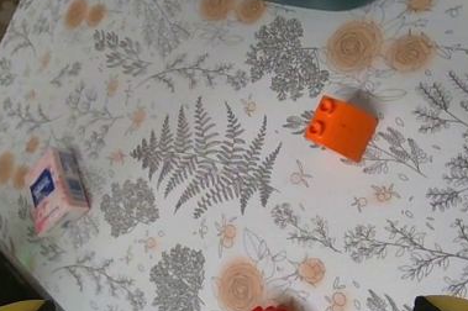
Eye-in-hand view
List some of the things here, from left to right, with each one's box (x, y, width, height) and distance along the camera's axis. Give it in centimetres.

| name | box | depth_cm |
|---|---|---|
| pink small box | [27, 149, 62, 88] | 45.1 |
| orange toy block | [305, 96, 73, 66] | 31.0 |

